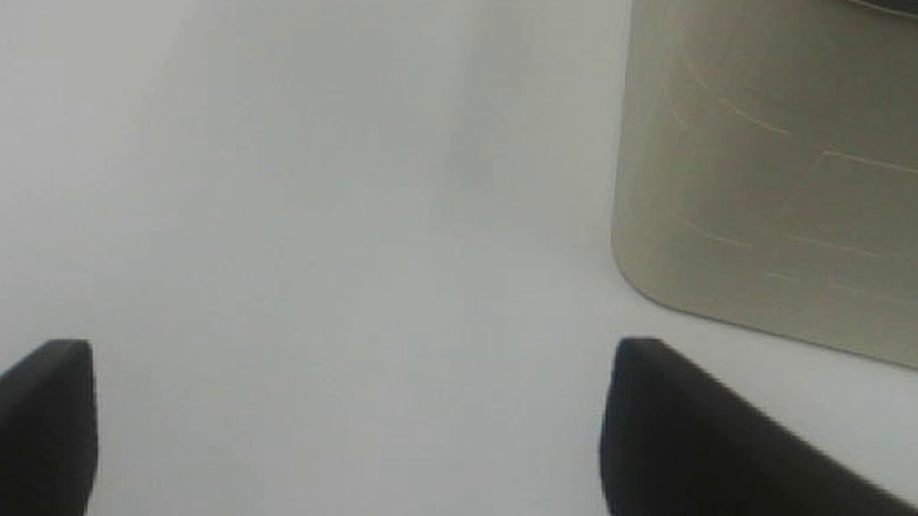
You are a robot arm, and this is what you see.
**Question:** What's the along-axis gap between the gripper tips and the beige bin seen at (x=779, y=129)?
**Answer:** The beige bin seen at (x=779, y=129) is 19.4 cm ahead.

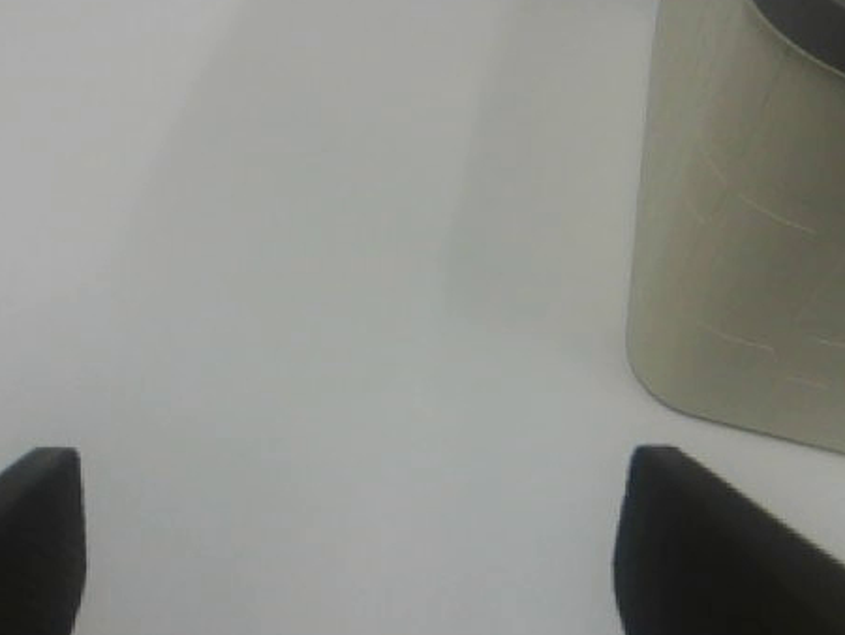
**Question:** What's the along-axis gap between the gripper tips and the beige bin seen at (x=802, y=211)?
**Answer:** The beige bin seen at (x=802, y=211) is 19.2 cm ahead.

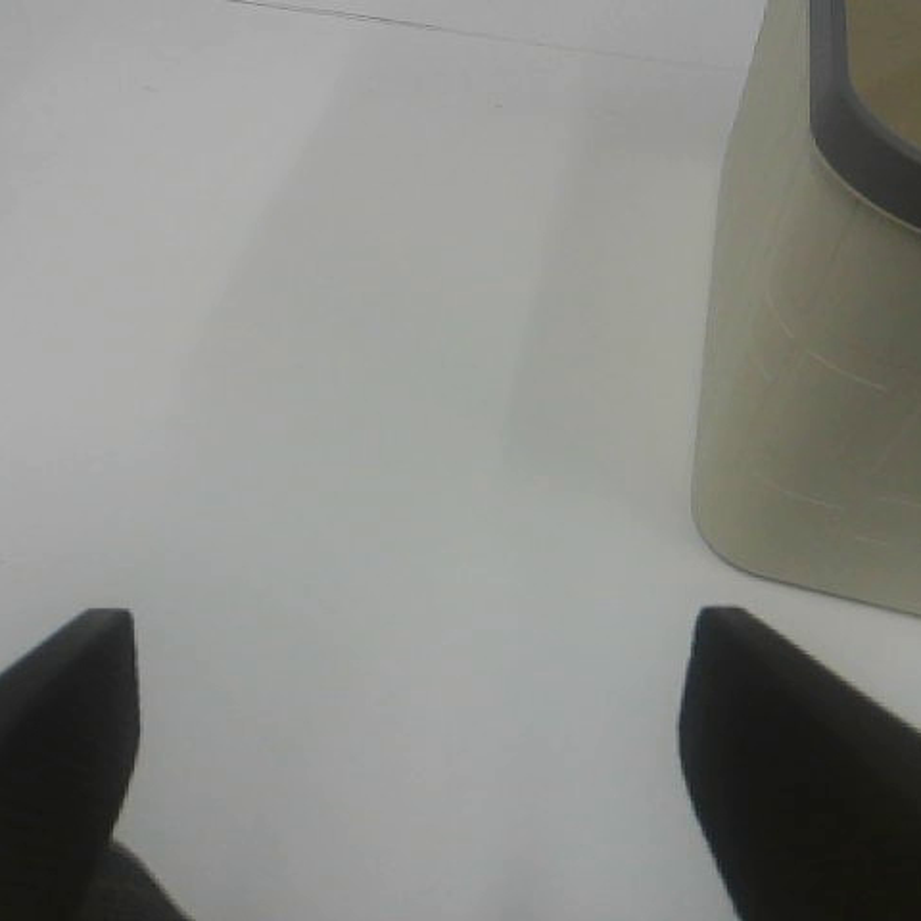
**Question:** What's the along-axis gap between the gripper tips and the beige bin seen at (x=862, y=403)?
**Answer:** The beige bin seen at (x=862, y=403) is 19.9 cm ahead.

